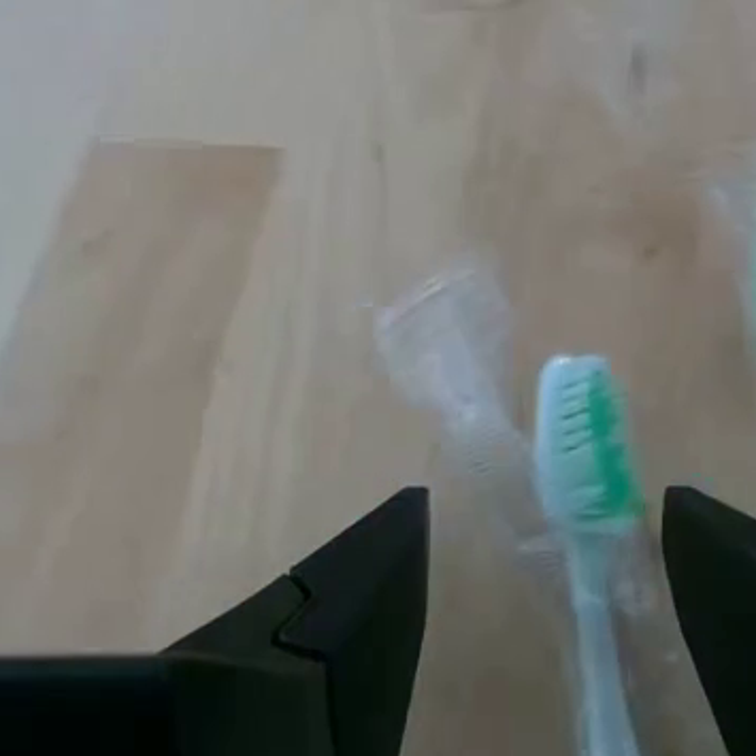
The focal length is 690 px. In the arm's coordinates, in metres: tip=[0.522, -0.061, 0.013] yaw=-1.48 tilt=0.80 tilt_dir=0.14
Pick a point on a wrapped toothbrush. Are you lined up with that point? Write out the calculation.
Wrapped toothbrush: at (586, 480)
Spot straight below the gripper: (542, 528)
Error right in the image ≈ 0.008 m
Error up in the image ≈ 0.008 m
Image right, in the arm's axes = (cos(yaw), sin(yaw)) = (cos(-1.48), sin(-1.48)) = (0.091, -0.996)
Image up, in the arm's axes = (-sin(yaw), cos(yaw)) = (0.996, 0.091)
Move = error right * image right + error up * image up = 0.008 * (0.091, -0.996) + 0.008 * (0.996, 0.091) = (0.009, -0.007) m
Target = tip + move = (0.522, -0.061) + (0.009, -0.007) = (0.531, -0.068) m
Distance to move = sqrt(0.009^2 + (-0.007)^2) = 0.011 m
Lined up (within 0.02 m)? 0.011 < 0.02, so yes
